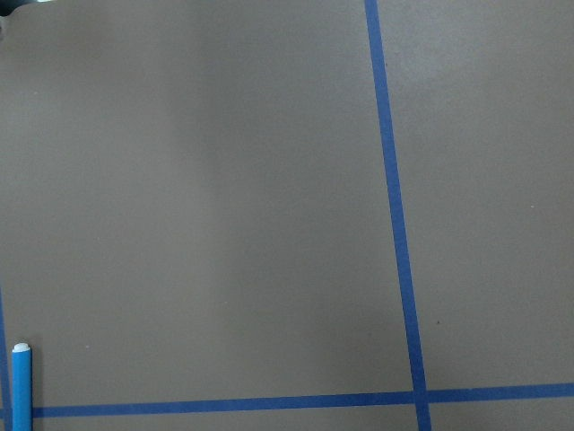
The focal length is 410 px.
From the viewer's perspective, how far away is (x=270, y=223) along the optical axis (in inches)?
14.19

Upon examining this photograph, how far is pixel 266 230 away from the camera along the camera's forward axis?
361mm

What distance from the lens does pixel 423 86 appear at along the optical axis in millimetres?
338

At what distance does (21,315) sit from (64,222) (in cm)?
10.4

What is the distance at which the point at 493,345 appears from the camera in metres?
0.319

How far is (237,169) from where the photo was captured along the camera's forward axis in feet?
1.209

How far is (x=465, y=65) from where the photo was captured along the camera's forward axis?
1.088 ft

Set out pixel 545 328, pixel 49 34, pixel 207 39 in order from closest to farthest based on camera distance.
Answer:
pixel 545 328 → pixel 207 39 → pixel 49 34

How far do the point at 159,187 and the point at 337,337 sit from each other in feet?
0.685

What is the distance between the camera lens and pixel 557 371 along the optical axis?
309 millimetres

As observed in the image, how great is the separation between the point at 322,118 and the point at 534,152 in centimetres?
16.8

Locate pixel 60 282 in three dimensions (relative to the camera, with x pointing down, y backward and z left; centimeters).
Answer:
(6.6, -40.2, 22.0)

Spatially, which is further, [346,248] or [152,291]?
[152,291]

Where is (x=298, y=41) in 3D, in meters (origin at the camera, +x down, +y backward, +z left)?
(-0.150, -0.361, -0.010)

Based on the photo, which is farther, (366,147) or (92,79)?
(92,79)

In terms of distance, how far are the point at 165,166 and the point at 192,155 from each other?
0.092 ft

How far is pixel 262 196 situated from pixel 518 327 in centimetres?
22.9

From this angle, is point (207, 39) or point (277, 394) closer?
point (277, 394)

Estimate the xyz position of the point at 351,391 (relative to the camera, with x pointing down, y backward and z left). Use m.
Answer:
(0.146, -0.340, -0.053)

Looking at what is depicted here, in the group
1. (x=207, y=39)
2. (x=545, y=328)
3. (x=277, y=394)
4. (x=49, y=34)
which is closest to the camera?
(x=545, y=328)

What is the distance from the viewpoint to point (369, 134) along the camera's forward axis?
0.346 metres

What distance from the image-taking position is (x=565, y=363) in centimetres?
30.8

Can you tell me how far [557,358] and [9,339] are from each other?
0.492 m
